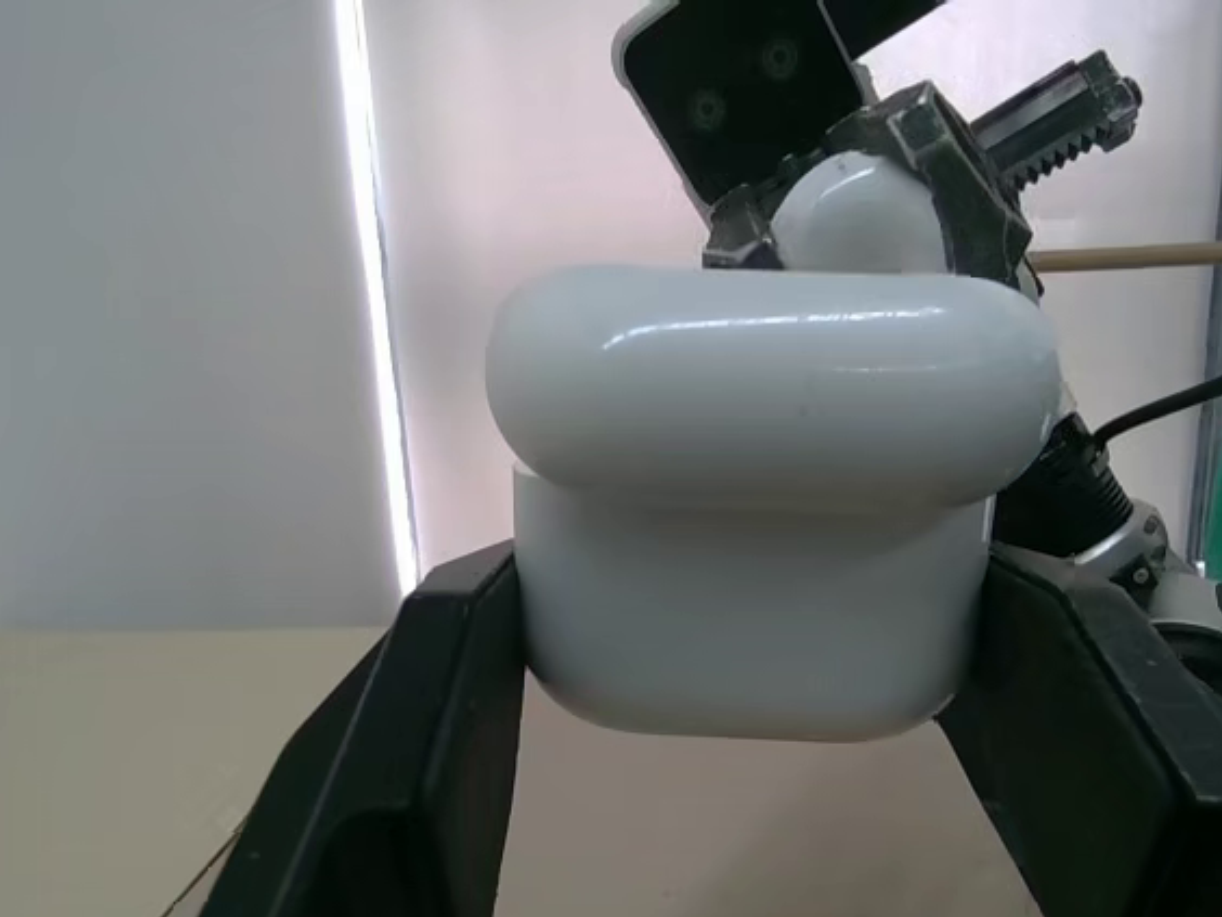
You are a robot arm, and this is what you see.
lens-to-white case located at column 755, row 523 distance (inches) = 3.3
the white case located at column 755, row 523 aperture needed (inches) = 1.9
